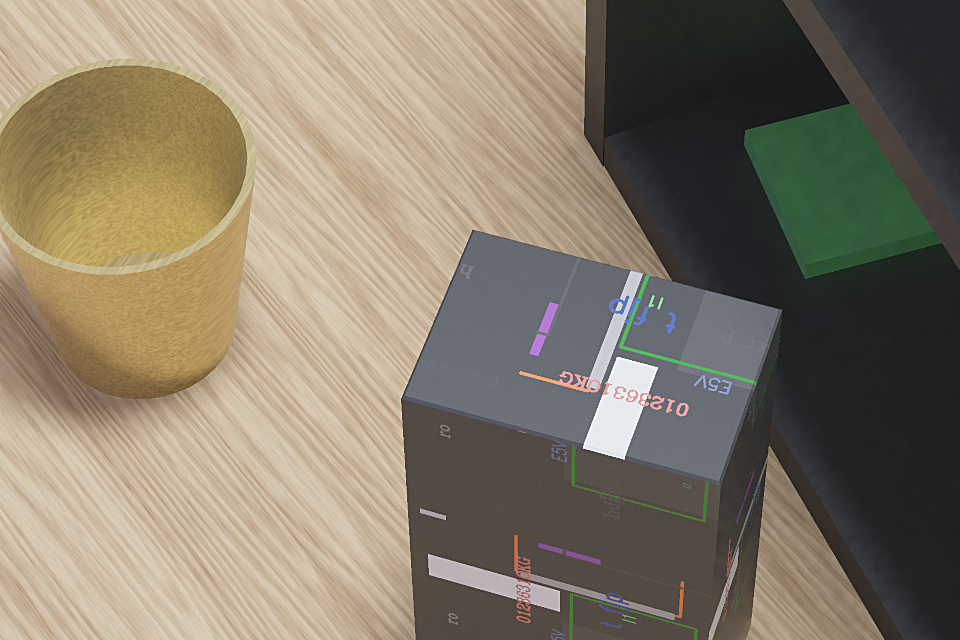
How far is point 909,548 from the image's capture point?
1.084 meters

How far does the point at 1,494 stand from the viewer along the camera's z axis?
1120 mm

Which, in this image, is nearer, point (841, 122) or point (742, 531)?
point (742, 531)

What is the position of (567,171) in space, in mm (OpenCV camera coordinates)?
(31, -53, 1196)

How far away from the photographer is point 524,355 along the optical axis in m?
0.935

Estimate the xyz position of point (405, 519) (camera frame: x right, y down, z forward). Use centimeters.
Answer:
(-2.5, 6.6, 111.2)

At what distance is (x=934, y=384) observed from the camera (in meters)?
1.121

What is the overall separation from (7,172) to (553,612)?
0.814 feet

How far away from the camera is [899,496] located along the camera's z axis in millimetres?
1095

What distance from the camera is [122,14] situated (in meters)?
1.242

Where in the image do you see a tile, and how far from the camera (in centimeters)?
[835, 191], 115.8 centimeters

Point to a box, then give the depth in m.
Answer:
(586, 452), 0.919 m

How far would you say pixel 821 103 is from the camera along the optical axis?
1.192 meters

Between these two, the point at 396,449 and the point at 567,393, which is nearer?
the point at 567,393

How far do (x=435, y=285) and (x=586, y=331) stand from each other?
0.233m

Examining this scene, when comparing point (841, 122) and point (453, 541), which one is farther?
point (841, 122)

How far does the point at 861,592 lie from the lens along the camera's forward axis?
1088mm

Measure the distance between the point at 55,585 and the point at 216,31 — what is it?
241 millimetres

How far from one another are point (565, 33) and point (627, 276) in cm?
29.8
